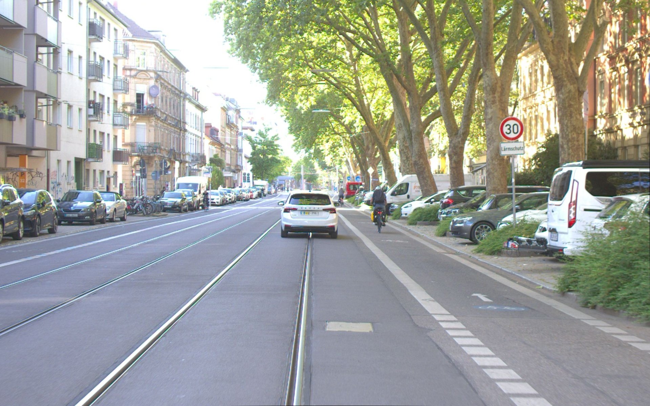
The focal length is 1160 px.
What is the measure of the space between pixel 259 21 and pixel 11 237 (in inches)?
1261

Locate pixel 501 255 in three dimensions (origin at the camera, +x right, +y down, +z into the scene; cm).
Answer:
(412, 131, 2669)

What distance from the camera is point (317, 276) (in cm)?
1927

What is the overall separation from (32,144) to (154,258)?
36.0 meters

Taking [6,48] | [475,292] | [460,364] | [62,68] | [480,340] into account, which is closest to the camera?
[460,364]

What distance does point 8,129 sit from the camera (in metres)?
50.4

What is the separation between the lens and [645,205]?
18.9 m

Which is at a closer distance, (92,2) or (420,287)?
(420,287)

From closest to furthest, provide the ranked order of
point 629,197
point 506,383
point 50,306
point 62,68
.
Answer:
1. point 506,383
2. point 50,306
3. point 629,197
4. point 62,68

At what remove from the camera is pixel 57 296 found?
1578 centimetres

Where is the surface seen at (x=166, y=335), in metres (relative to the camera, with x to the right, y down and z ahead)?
(-1.58, 1.38, 11.73)

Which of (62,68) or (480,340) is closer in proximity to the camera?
(480,340)

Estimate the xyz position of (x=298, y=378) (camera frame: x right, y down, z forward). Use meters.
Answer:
(-0.19, 1.43, 9.25)

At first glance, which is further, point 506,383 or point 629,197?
point 629,197

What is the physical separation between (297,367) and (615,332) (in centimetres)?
463

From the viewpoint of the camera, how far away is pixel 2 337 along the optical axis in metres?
11.8

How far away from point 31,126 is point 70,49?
52.0ft

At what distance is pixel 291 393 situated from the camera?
8658 mm

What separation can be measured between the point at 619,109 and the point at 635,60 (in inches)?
224

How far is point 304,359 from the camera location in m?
10.5

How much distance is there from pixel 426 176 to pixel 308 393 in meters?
59.8

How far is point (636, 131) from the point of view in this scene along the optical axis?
202 feet

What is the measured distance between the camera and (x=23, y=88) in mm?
55356
